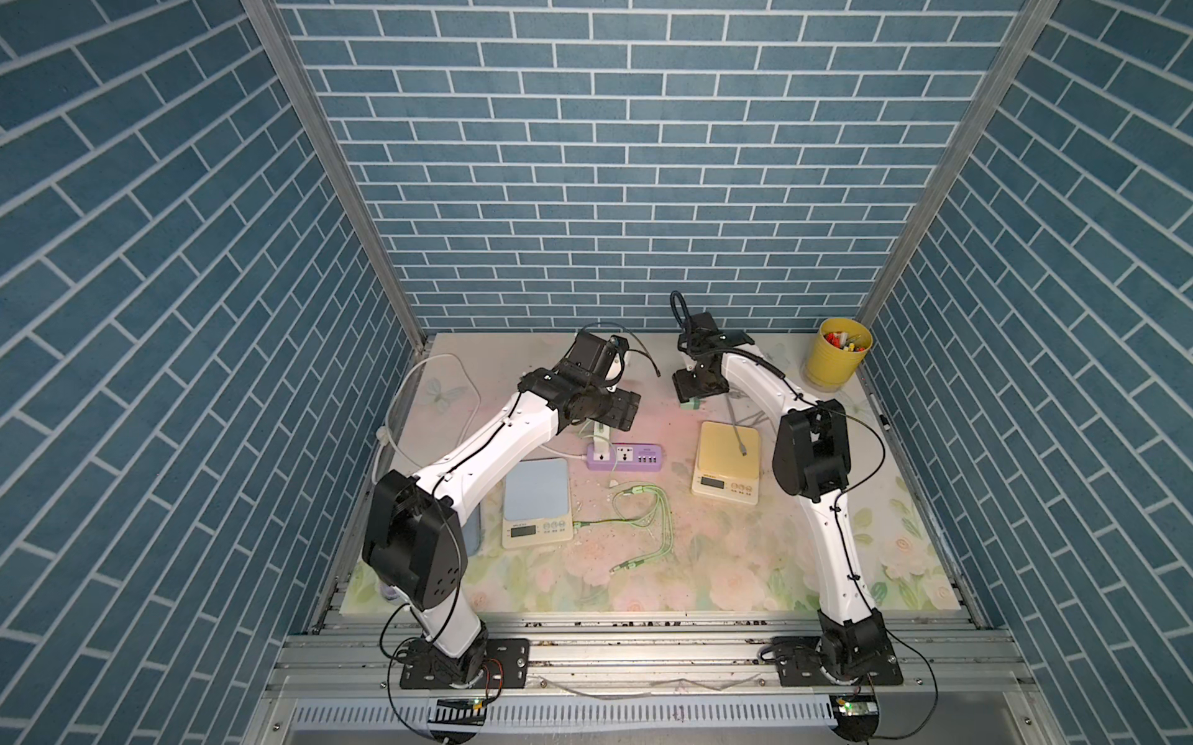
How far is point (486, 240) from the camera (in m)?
1.046
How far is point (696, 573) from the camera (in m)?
0.851
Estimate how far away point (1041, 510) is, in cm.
71.9
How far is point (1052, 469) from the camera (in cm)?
70.6
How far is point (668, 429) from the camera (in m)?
1.064
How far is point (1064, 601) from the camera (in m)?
0.685
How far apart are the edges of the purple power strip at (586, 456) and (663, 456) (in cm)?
16.5
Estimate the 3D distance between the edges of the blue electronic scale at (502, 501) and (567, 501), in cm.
13.0
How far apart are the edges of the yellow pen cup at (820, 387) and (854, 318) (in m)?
0.174
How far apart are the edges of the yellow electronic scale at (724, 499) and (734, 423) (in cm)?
17.3
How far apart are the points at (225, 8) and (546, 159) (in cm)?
51.7
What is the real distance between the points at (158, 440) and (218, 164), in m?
0.385
